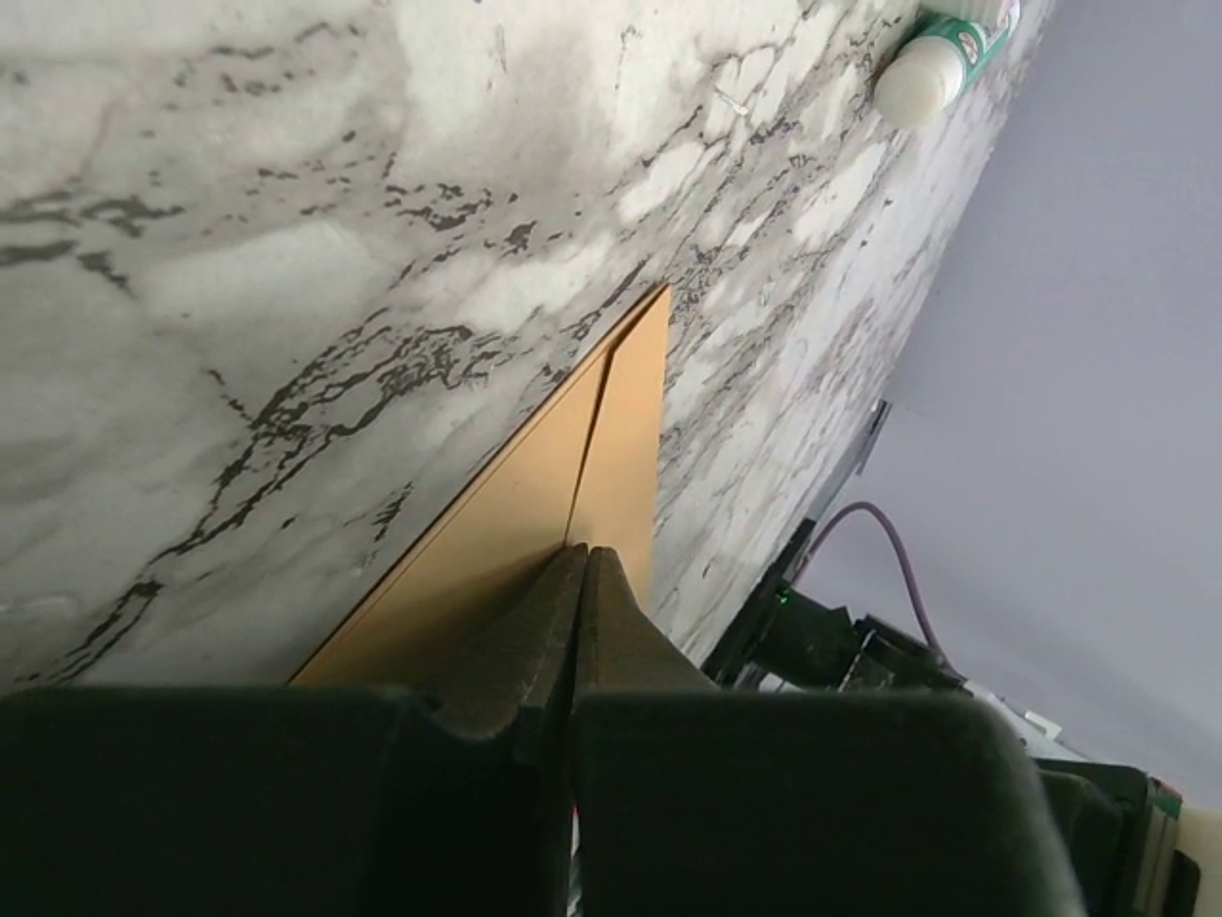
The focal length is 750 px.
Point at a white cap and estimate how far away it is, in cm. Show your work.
Position in the image: (923, 81)
Edge pixels: (897, 60), (944, 107)
Apparent span = √((944 - 897)² + (107 - 60)²) = 66 px
Actual span ≈ 1.7 cm
Distance = focal length × actual span / apparent span = 750 × 1.7 / 66 = 19.3 cm
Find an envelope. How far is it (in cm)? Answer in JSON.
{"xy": [575, 476], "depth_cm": 13.4}
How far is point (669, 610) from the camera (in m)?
0.276
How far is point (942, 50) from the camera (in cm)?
18.6
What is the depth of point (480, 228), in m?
0.081
